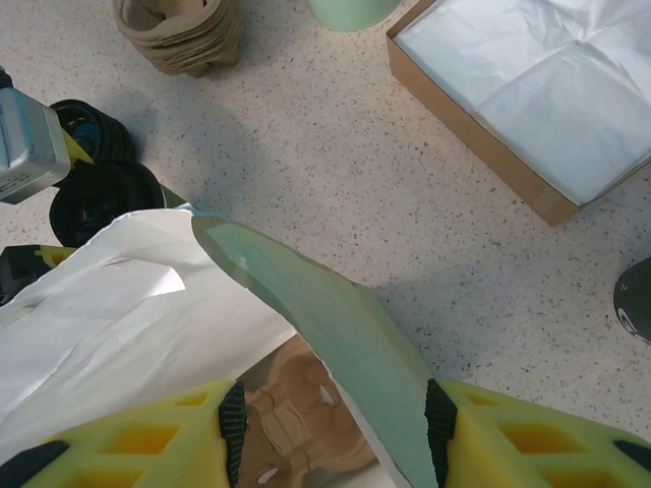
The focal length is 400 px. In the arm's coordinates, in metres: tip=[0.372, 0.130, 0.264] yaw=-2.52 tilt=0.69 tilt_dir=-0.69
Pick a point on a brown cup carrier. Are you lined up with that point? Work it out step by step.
Brown cup carrier: pixel (184, 36)
Where the gripper would land if it went straight down: (394, 346)
Error right in the image ≈ -0.166 m
Error up in the image ≈ 0.269 m
Image right, in the arm's axes = (cos(yaw), sin(yaw)) = (cos(-2.52), sin(-2.52)) = (-0.813, -0.582)
Image up, in the arm's axes = (-sin(yaw), cos(yaw)) = (0.582, -0.813)
Move = error right × image right + error up × image up = -0.166 × (-0.813, -0.582) + 0.269 × (0.582, -0.813) = (0.292, -0.122) m
Target = tip + move = (0.372, 0.130) + (0.292, -0.122) = (0.664, 0.008) m
Distance to move = √(0.292² + (-0.122)²) = 0.316 m
Lined up (within 0.02 m)? 0.316 ≥ 0.02, so no
